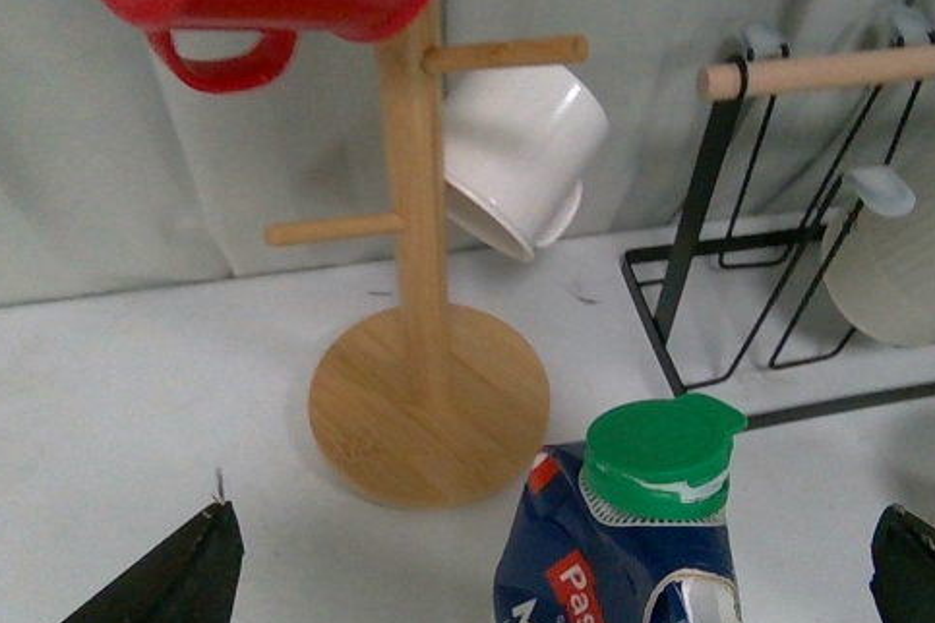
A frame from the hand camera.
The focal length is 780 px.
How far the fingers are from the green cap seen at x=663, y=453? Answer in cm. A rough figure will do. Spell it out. six centimetres
